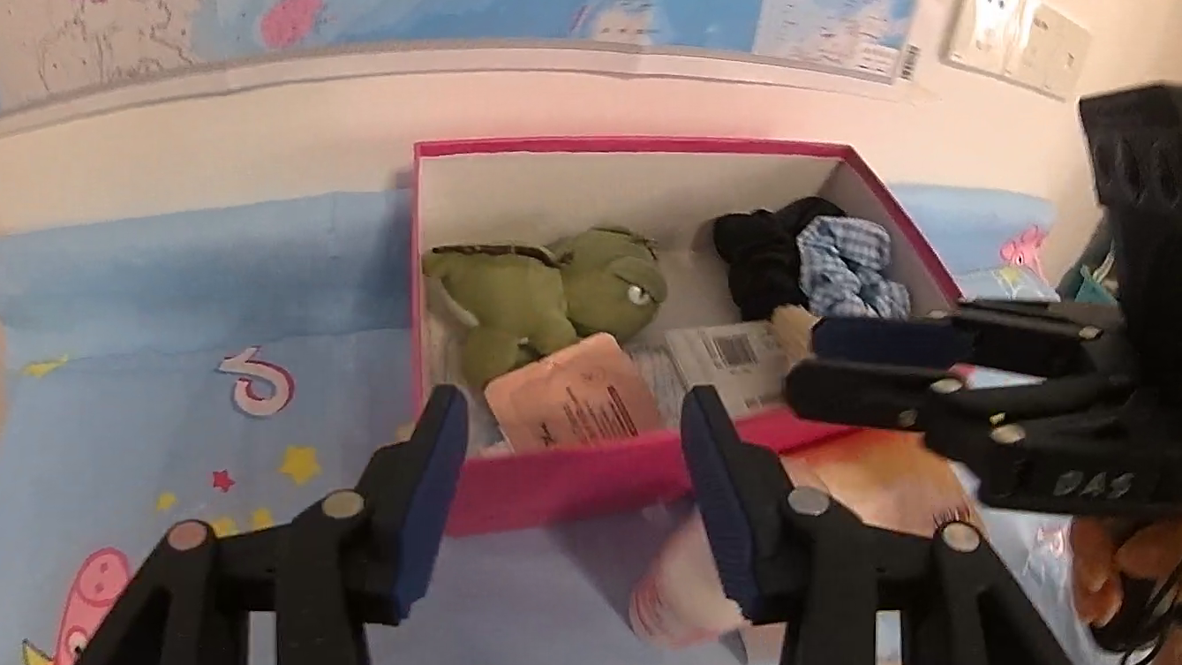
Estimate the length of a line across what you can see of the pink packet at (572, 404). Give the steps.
True span ≈ 7.2 cm
Endpoints: (503, 436), (642, 374)
Span in the image = √((642 − 503)² + (436 − 374)²) = 152 px
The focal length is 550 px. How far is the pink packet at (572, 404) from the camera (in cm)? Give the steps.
Depth = focal length × true span ÷ span in the image = 550 × 7.2 ÷ 152 = 26.1 cm
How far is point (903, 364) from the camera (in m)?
0.159
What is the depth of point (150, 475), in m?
0.210
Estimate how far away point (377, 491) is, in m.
0.082
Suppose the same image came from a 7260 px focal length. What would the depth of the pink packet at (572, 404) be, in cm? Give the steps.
Depth = focal length × true span ÷ span in the image = 7260 × 7.2 ÷ 152 = 343.9 cm
